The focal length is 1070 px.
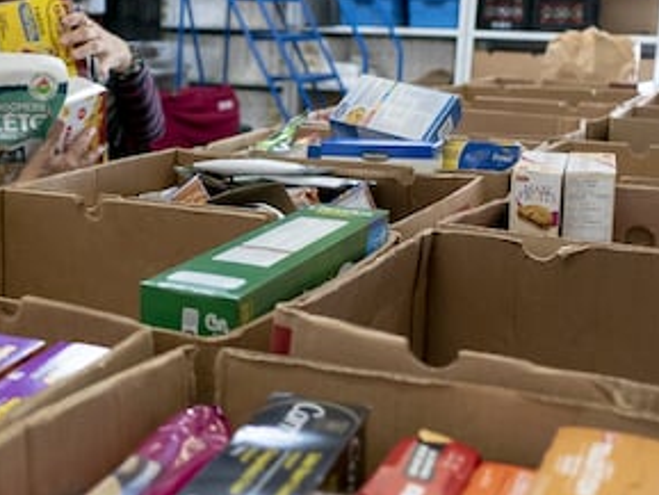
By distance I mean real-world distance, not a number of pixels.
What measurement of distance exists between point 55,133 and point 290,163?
0.38 metres

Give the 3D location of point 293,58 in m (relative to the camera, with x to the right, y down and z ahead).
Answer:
(-0.24, -1.21, 6.79)

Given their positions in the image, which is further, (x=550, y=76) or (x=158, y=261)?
(x=550, y=76)

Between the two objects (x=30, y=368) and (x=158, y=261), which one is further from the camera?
(x=158, y=261)

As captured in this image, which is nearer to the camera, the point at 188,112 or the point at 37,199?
the point at 37,199

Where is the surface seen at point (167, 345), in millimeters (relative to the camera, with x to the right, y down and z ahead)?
(-133, 81, 871)

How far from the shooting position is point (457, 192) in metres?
1.56

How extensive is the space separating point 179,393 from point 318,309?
171mm

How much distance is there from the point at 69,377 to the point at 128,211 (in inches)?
26.8

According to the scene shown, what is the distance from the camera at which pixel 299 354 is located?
892 mm

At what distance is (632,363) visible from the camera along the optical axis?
1252 mm

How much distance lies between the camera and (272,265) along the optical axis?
1.06 metres

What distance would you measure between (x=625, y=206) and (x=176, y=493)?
42.2 inches

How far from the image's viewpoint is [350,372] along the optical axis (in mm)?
789

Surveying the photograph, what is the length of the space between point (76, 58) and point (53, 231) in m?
0.42

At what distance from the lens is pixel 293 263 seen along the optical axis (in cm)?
108

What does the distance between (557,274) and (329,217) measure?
0.27 metres

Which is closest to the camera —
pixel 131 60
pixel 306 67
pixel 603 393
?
pixel 603 393

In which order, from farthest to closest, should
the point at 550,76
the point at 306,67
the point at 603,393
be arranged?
the point at 306,67 → the point at 550,76 → the point at 603,393

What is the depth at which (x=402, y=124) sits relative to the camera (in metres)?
1.98

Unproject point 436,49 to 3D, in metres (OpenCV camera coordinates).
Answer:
(0.66, -1.24, 6.74)

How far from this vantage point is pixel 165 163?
6.04 feet

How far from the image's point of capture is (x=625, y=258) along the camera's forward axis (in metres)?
1.21
